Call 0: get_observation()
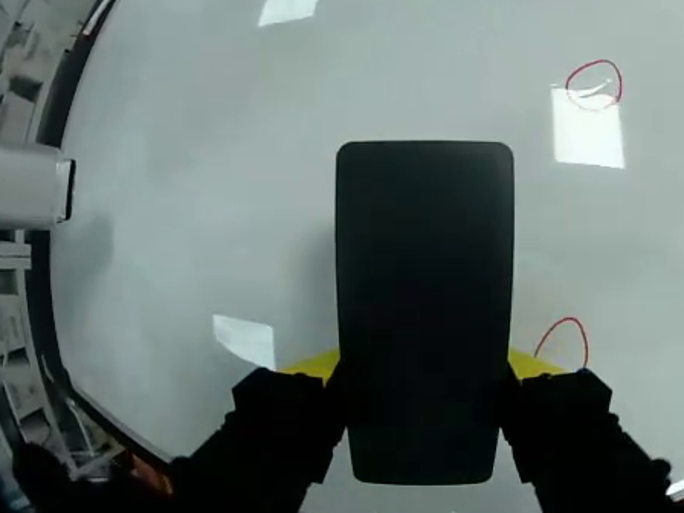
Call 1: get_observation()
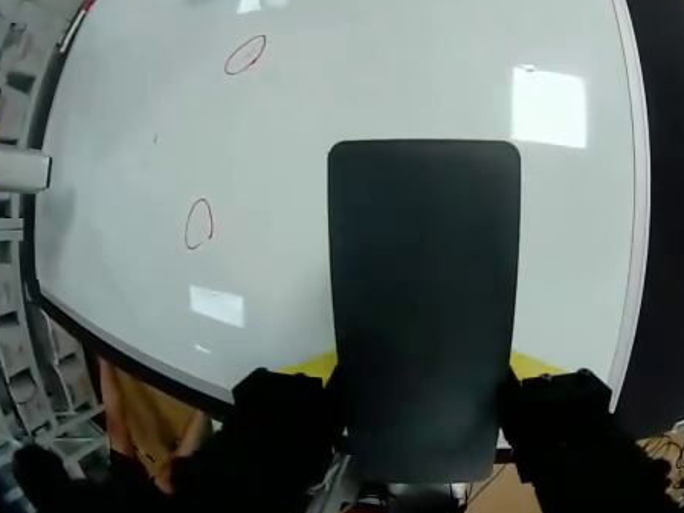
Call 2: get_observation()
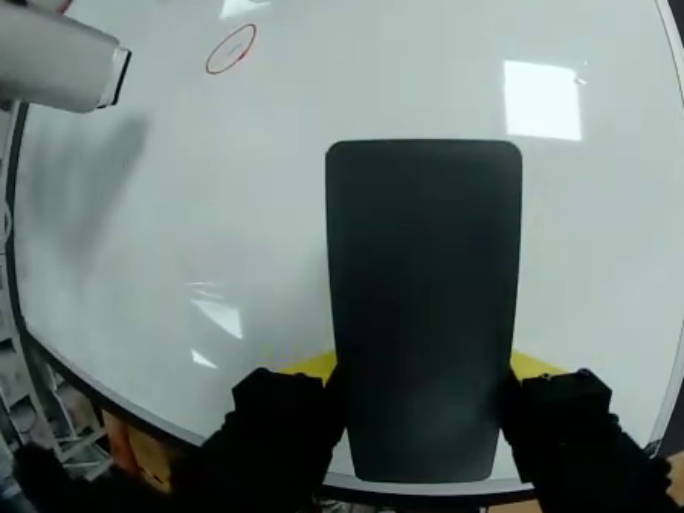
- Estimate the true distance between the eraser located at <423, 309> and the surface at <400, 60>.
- 0.151 m
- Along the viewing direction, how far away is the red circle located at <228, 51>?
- 0.190 m
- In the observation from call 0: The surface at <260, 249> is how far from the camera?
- 0.179 m
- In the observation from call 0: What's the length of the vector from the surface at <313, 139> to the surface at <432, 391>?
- 0.137 m
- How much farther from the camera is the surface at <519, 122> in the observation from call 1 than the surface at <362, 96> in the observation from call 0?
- 0.028 m
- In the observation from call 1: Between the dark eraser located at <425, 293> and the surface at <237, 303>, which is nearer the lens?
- The dark eraser located at <425, 293>
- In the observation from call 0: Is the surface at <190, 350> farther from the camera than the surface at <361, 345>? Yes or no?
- Yes
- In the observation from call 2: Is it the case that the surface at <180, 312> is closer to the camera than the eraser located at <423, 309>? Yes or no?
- No
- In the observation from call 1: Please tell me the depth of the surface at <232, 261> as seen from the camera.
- 0.260 m
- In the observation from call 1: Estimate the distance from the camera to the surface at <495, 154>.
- 0.071 m
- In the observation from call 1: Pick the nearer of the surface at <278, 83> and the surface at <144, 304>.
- The surface at <278, 83>
